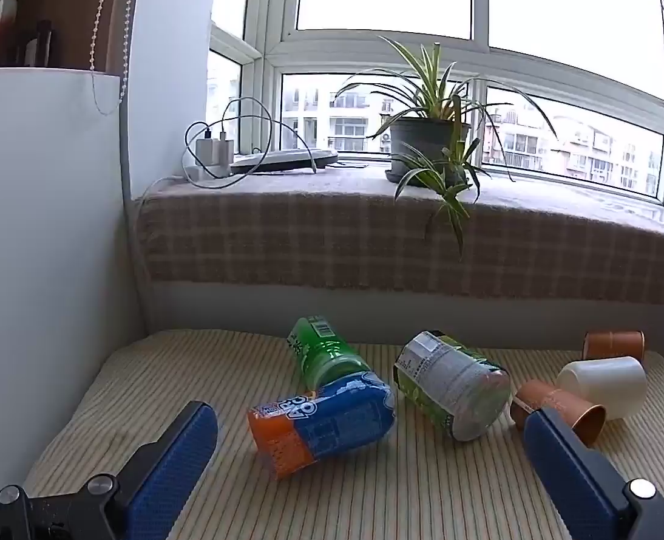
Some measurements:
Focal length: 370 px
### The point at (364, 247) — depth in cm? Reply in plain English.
The range from the camera to the point at (364, 247) is 51.1 centimetres.

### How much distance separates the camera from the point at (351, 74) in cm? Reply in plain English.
The distance from the camera to the point at (351, 74) is 113.7 centimetres.

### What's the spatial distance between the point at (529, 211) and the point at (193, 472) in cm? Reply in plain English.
The Euclidean distance from the point at (529, 211) to the point at (193, 472) measures 51.3 centimetres.

